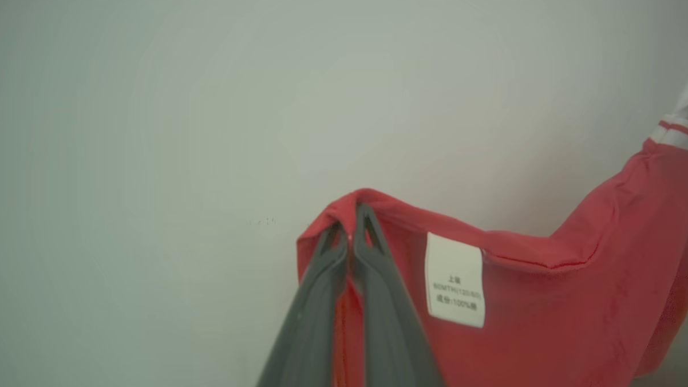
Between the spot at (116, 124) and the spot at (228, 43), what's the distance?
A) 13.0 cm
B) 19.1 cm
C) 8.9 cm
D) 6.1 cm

A)

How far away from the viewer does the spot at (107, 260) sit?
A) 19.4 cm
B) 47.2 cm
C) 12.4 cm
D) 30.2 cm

A)

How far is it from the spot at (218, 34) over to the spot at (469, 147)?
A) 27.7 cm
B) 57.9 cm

A)

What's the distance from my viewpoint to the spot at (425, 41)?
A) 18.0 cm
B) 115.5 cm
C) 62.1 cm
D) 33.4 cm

D)

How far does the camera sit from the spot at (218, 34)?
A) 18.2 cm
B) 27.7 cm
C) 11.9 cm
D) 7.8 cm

B)

